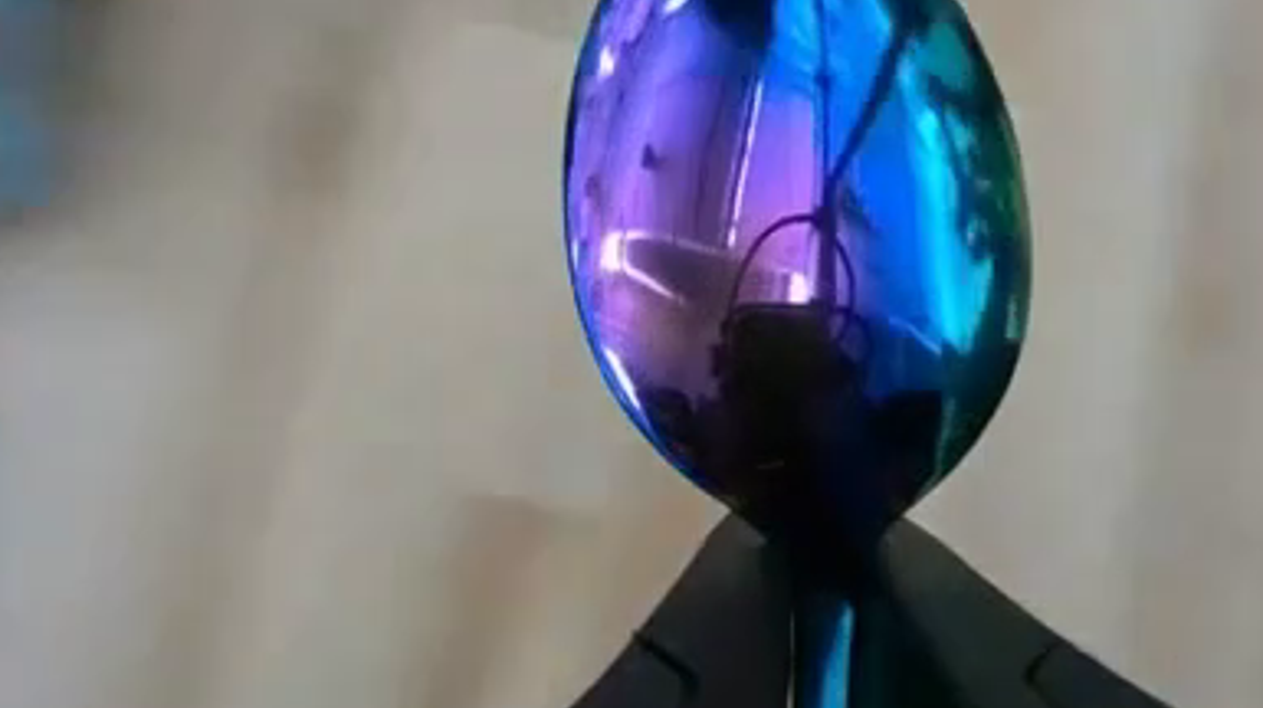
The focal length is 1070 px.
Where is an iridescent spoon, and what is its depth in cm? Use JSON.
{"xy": [795, 198], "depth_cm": 8.8}
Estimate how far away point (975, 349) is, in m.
0.093
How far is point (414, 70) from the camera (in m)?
0.299
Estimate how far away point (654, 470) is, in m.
0.283
